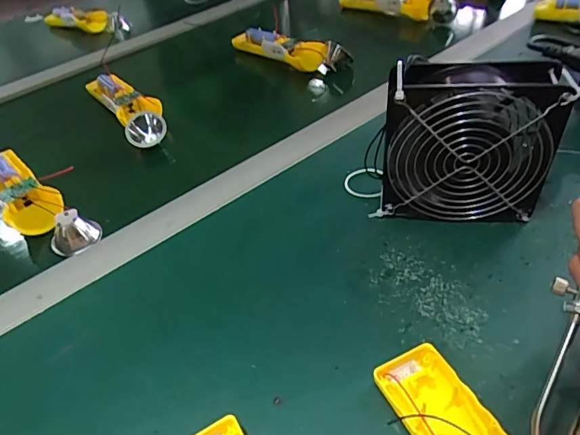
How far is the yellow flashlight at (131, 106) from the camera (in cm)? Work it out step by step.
Edge pixels: (102, 73), (160, 143)
True size ~ 11.4 cm
Size in the image = sqrt((160 - 102)**2 + (143 - 73)**2) = 91 px
Focal length ~ 460 px
Distance = focal length * true size / size in the image = 460 * 11.4 / 91 = 57.6 cm
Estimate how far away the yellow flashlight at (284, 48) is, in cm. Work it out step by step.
Edge pixels: (231, 39), (352, 62)
True size ~ 17.4 cm
Size in the image = sqrt((352 - 231)**2 + (62 - 39)**2) = 123 px
Distance = focal length * true size / size in the image = 460 * 17.4 / 123 = 65.1 cm
